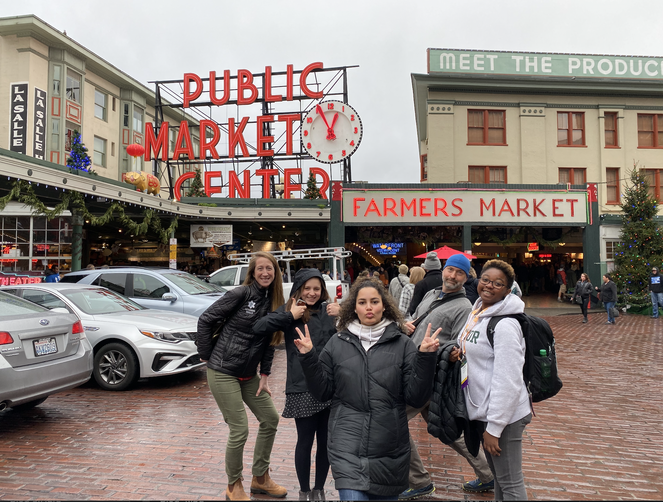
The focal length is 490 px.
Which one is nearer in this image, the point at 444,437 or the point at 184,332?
the point at 444,437

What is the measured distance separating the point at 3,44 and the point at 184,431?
1222 inches

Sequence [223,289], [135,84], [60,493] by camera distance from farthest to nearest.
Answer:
[135,84], [223,289], [60,493]

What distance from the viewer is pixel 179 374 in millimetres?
8219

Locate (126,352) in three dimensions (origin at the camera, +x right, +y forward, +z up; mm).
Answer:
(-2932, 7016, -1456)

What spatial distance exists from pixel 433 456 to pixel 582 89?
945 inches

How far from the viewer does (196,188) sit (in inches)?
972

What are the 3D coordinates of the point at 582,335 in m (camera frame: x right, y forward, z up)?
(6.74, 13.13, -2.26)

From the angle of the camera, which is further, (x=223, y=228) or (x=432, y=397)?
(x=223, y=228)

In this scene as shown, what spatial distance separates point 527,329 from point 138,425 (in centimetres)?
452

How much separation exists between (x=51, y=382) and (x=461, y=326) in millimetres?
4490

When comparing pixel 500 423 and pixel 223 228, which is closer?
pixel 500 423

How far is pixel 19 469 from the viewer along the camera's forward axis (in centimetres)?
433

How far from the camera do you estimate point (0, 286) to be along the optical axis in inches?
309

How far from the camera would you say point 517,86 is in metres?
23.4

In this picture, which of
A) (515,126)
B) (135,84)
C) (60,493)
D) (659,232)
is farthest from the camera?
(135,84)

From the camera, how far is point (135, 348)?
274 inches

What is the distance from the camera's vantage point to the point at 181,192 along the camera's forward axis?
27797 mm

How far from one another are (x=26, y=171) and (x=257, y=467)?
1082cm

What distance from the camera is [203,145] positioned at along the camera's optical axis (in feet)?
88.3

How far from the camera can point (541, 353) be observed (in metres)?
2.91

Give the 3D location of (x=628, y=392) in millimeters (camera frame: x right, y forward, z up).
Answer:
(4355, 7184, -2082)

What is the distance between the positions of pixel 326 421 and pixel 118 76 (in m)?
35.5
